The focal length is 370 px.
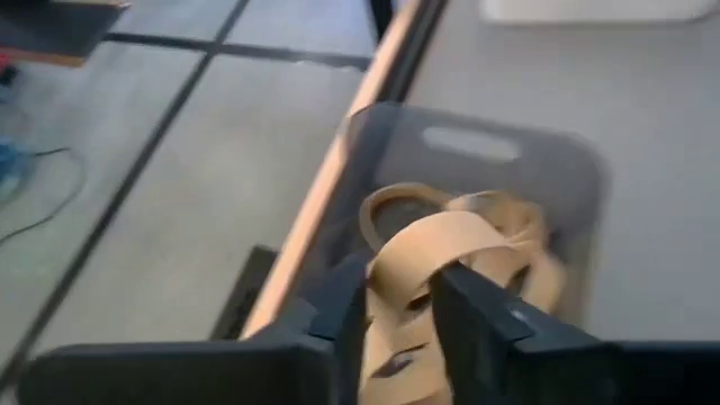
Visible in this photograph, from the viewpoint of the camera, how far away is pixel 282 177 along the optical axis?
1354 millimetres

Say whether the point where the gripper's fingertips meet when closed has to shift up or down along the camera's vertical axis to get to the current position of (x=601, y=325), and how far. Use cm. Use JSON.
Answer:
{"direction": "down", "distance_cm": 5.1}

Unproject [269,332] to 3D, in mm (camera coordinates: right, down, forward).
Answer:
(-16, 22, 62)

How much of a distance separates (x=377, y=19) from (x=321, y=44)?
1319mm

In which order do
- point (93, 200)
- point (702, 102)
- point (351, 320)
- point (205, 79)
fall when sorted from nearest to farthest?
point (351, 320)
point (702, 102)
point (93, 200)
point (205, 79)

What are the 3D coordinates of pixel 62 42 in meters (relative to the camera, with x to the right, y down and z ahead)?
(-1.742, -0.948, 2.086)

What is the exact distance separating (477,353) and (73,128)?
2269 mm

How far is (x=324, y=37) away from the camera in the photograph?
1618 mm

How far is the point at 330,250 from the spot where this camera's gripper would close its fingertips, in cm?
13.0

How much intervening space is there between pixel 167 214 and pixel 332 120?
0.740 meters

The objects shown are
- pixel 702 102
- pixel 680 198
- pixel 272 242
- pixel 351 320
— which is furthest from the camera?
pixel 272 242

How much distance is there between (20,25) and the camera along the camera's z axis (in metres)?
2.282

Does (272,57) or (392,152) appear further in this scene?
(272,57)

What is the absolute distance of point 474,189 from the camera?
0.262 metres

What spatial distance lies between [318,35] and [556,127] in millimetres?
1576

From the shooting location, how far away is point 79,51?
2.004m

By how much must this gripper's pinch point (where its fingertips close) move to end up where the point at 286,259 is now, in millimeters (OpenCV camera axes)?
(-64, 18, 143)

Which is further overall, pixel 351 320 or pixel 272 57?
pixel 272 57

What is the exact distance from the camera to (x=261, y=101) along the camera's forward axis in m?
1.542

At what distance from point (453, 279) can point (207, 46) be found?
80.57 inches

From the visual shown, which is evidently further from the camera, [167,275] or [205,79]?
[205,79]

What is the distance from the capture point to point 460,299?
0.256ft

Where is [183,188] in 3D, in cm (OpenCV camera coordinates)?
(-71.5, -7.0, 144.6)

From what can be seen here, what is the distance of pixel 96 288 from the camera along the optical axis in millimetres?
1354

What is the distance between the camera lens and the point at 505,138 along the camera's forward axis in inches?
10.80

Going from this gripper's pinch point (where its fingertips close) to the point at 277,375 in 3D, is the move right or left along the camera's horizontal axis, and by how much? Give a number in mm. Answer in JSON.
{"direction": "left", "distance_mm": 19}

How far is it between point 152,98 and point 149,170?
1.379 ft
